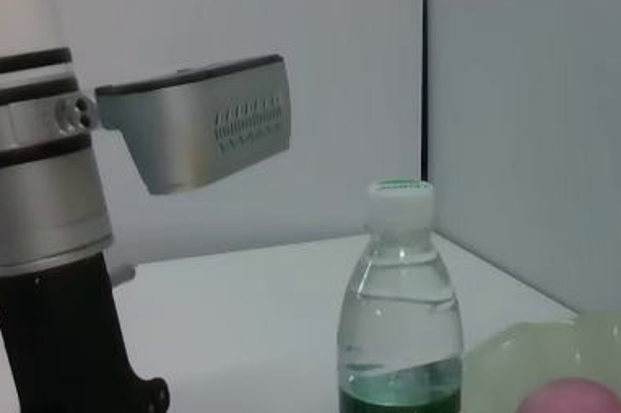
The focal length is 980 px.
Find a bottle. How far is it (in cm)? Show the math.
Position in the image: (400, 335)
Opposite edges: (338, 369), (460, 369)
Size in the image = 460 − 338 = 122 px
Actual size ≈ 5.7 cm
Depth = focal length × actual size / size in the image = 980 × 5.7 / 122 = 45.8 cm
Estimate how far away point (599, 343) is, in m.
0.620
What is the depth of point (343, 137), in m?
0.964
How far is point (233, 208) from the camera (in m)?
0.948
